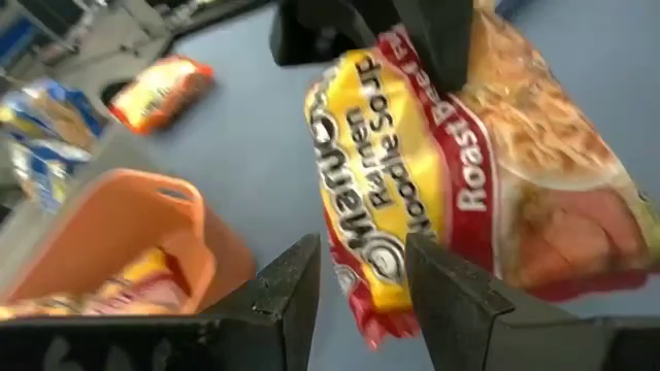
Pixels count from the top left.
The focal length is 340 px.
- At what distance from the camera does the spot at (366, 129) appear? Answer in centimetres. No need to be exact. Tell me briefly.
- The camera is 11 cm from the spot at (366, 129).
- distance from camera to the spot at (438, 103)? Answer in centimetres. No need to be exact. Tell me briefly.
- The depth is 11 cm.
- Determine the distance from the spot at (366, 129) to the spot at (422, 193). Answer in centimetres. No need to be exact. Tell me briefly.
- The distance is about 3 cm.
